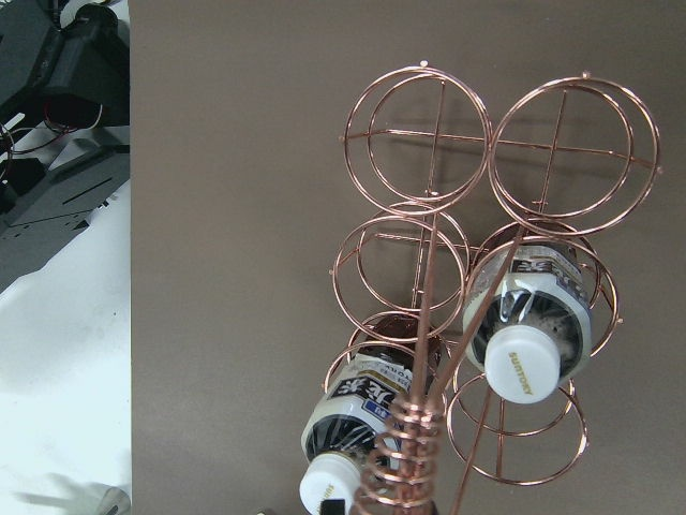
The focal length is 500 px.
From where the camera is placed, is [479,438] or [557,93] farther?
[479,438]

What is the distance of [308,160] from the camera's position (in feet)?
1.424

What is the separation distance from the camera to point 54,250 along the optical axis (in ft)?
1.943

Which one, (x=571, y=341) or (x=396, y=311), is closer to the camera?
(x=571, y=341)

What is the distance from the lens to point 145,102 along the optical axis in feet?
1.473

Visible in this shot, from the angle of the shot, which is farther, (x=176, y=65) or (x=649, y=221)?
(x=176, y=65)

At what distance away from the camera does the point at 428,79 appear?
402 mm

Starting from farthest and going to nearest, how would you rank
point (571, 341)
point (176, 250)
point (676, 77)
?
point (176, 250)
point (676, 77)
point (571, 341)

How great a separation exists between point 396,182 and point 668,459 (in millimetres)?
339

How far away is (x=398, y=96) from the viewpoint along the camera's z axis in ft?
1.341

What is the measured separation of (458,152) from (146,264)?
310mm

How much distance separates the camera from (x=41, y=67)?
0.418 metres

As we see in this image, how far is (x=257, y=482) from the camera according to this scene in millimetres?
518

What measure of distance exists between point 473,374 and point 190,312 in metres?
0.275

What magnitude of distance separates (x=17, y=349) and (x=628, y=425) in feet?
2.350

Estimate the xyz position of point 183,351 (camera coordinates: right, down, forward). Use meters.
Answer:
(-0.160, 0.091, 0.500)

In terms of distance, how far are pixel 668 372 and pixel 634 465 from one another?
9.1cm

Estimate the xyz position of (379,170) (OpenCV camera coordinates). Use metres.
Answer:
(0.031, -0.077, 0.425)

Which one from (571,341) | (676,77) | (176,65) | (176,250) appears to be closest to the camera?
(571,341)

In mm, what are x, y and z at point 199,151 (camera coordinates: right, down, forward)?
(-130, -98, 450)

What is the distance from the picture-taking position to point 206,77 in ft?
1.425

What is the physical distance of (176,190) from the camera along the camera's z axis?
463 mm

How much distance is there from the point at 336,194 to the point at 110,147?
0.210 metres
